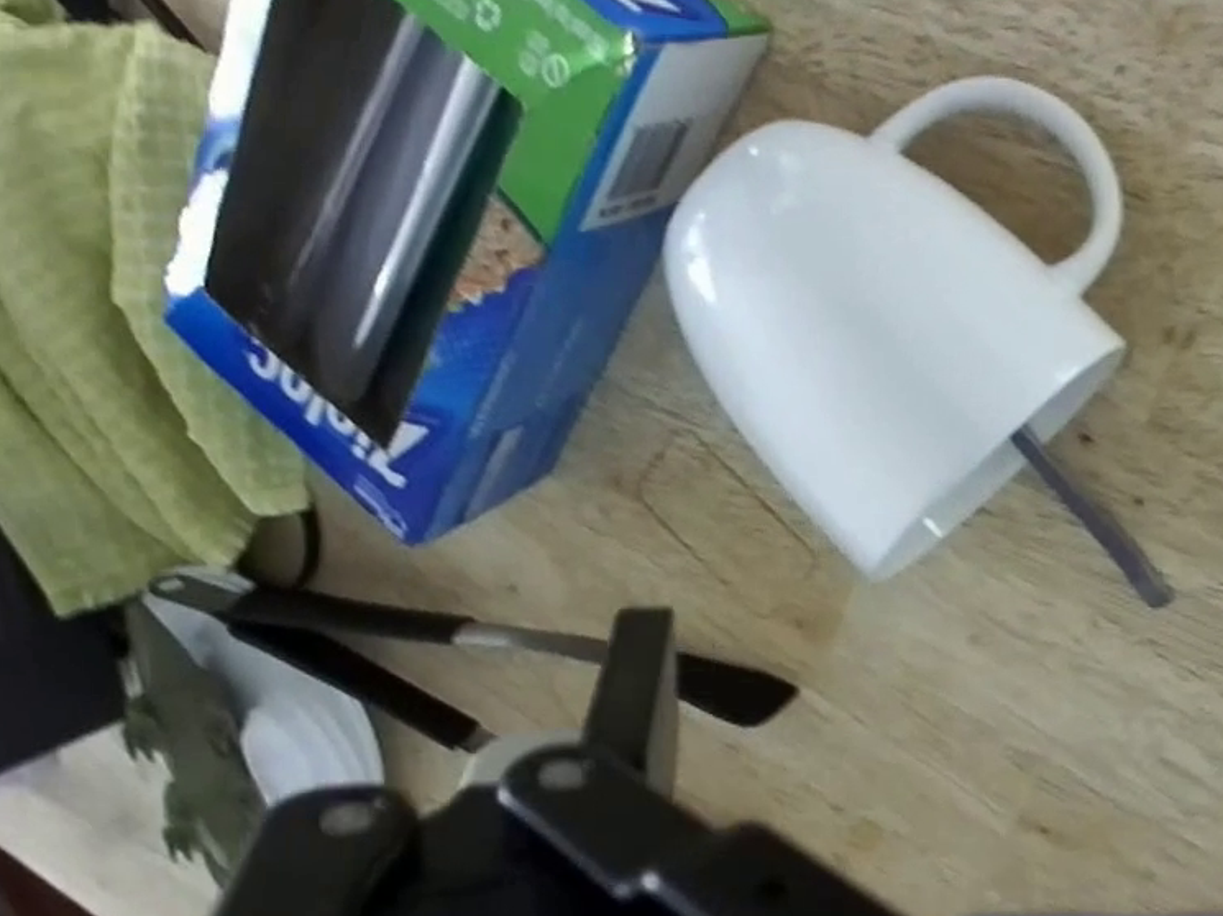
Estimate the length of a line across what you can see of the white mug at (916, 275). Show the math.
Real size ≈ 12.7 cm
Edge pixels: (736, 424), (1092, 131)
Size in the image = √((1092 − 736)² + (424 − 131)²) = 461 px
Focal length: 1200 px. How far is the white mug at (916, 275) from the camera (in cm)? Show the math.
Distance = focal length × real size ÷ size in the image = 1200 × 12.7 ÷ 461 = 33.1 cm
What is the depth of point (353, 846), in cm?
10.3
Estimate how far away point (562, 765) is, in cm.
11.2
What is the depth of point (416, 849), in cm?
11.0
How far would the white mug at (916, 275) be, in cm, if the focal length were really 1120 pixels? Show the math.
Distance = focal length × real size ÷ size in the image = 1120 × 12.7 ÷ 461 = 30.9 cm
